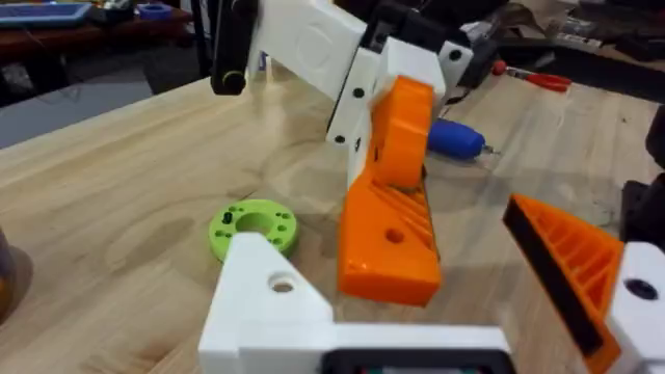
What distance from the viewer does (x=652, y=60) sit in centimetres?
109.3

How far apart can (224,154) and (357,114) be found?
306 mm

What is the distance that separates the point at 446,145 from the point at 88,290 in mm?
456

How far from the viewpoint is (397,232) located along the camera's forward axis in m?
0.162

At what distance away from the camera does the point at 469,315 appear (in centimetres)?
34.2

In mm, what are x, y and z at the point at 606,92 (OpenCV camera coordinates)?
(585, -207, 799)

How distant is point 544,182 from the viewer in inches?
20.47

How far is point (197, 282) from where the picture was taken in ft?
1.150

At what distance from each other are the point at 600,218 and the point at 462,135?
0.194 metres

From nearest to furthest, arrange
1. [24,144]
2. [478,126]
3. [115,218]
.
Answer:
[115,218] → [24,144] → [478,126]

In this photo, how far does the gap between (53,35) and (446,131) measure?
1.303m

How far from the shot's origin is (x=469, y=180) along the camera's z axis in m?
0.511

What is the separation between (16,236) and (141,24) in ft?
4.278

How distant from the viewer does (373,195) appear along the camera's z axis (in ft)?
0.574

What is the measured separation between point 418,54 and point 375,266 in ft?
0.439

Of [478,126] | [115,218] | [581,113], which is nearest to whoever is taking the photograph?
[115,218]

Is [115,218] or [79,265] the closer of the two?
[79,265]

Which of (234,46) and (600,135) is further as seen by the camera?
(600,135)

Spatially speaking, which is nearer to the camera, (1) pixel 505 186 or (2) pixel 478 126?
(1) pixel 505 186

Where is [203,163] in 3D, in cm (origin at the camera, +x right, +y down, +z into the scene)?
(-16.8, -3.6, 50.3)

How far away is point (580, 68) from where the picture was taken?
3.199 ft

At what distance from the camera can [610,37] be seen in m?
1.218

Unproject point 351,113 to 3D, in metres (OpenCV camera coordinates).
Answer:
(0.016, -0.055, 0.268)
